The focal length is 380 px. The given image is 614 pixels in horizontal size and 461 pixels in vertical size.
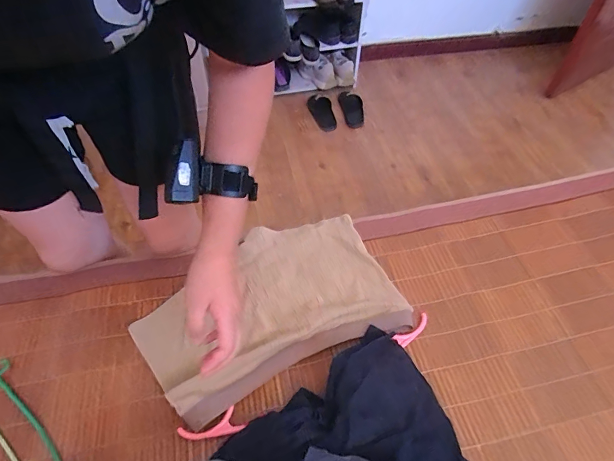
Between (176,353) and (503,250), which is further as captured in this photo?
(503,250)

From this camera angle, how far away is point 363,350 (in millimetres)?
561

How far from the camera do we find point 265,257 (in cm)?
69.2

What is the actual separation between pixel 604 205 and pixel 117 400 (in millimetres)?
971

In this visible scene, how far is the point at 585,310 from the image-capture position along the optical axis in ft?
2.130

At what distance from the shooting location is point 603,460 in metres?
0.527

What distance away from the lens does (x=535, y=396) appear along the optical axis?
57.5 centimetres

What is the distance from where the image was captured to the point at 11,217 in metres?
0.595

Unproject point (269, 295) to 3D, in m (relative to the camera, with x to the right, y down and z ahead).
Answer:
(-0.063, 0.109, 0.648)

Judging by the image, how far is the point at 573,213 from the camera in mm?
774

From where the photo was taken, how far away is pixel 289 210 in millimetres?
1488

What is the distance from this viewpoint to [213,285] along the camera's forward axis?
1.410 feet

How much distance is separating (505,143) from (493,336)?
1.384m

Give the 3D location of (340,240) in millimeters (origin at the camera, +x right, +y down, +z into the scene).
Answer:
(63, 18, 721)

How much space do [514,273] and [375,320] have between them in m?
0.281

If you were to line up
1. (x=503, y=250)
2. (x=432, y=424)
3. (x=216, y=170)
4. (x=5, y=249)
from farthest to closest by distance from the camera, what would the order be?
(x=5, y=249) > (x=503, y=250) > (x=432, y=424) > (x=216, y=170)

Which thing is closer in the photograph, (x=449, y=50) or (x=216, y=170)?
(x=216, y=170)

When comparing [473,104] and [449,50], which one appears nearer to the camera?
[473,104]

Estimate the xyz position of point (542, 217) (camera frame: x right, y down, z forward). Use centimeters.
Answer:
(47.8, -2.7, 78.1)

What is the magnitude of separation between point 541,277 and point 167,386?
655mm

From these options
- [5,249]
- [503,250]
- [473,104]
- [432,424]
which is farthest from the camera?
[473,104]

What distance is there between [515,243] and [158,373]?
2.190 ft

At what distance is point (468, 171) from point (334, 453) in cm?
142.9
